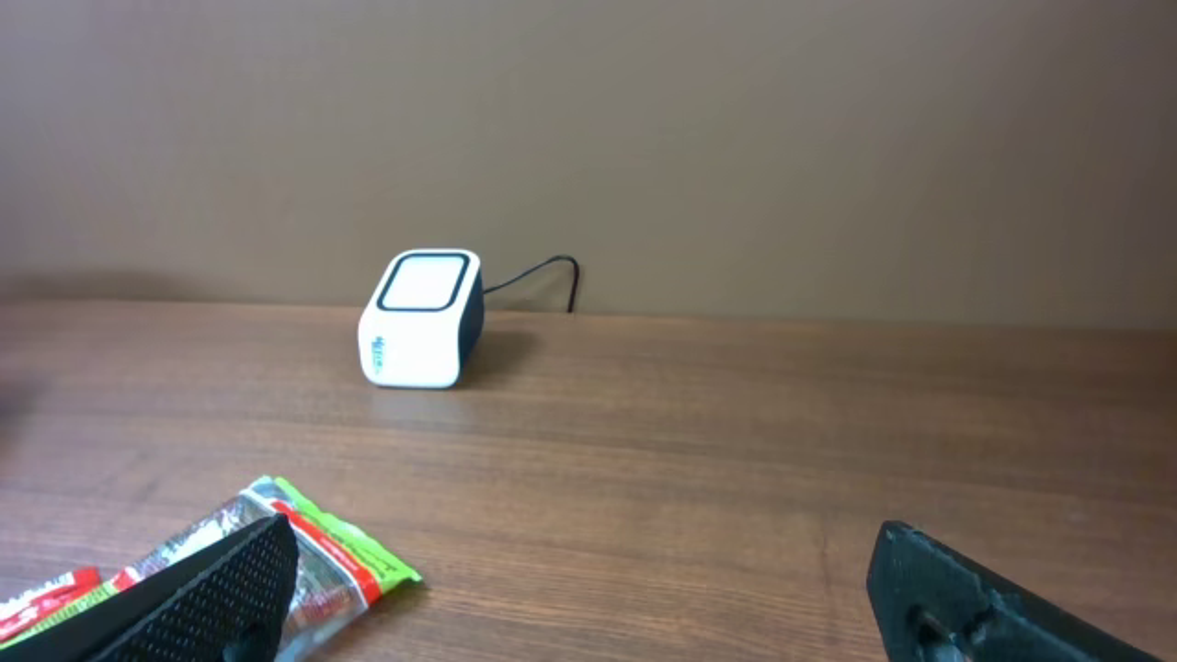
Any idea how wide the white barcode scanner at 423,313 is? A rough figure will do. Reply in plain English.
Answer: I'd estimate 10 cm.
